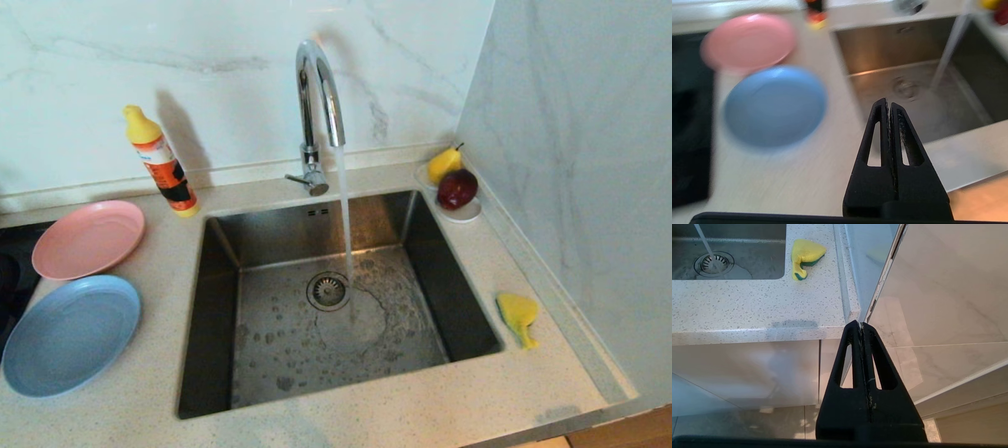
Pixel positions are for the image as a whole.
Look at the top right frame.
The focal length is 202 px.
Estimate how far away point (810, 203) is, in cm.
34.4
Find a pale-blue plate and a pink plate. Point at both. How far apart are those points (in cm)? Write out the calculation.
Pale-blue plate: pixel (774, 104), depth: about 43.8 cm
Pink plate: pixel (749, 40), depth: about 51.8 cm
Offset in the image plane: about 20.1 cm
Depth offset = 51.8 - 43.8 = 8.0 cm
Total distance = sqrt(offset in the image plane^2 + depth offset^2) = sqrt(20.1^2 + 8.0^2) = 21.6 cm
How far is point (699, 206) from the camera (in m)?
0.327
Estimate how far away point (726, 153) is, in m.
0.374
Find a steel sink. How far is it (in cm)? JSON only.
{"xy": [994, 78], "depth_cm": 65.4}
